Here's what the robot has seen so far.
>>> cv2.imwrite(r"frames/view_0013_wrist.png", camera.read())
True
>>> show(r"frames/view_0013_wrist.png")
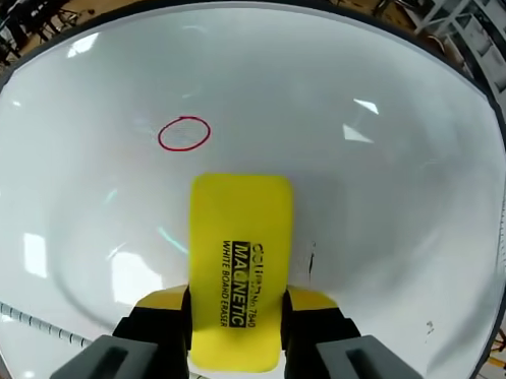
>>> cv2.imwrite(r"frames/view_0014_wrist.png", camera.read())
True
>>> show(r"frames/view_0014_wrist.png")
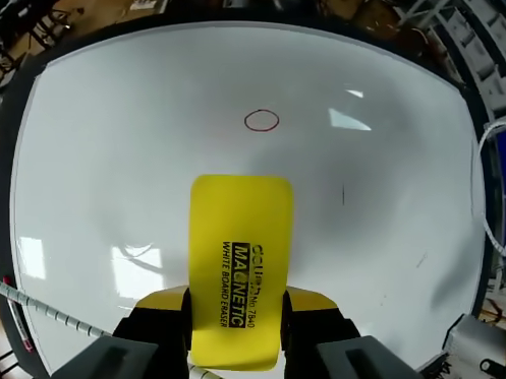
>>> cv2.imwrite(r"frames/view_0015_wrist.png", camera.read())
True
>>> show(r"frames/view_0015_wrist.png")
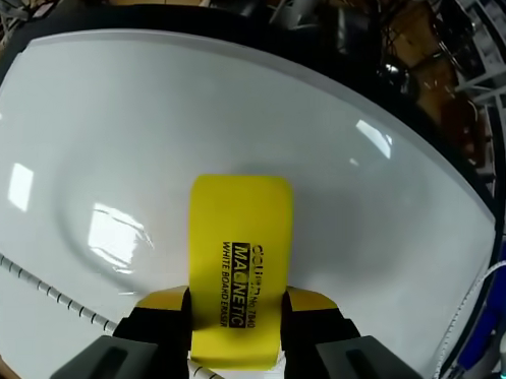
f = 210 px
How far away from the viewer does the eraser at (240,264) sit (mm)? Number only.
88
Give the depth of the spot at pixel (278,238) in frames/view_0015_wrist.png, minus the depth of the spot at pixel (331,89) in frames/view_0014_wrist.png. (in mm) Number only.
-136
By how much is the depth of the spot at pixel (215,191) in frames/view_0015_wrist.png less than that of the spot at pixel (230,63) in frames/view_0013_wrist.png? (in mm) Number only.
52
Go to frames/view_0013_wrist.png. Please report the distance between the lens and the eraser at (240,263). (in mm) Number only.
90
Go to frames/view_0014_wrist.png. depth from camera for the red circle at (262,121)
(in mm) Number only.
212
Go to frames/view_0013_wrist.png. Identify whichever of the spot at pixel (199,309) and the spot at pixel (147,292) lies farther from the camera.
spot at pixel (147,292)
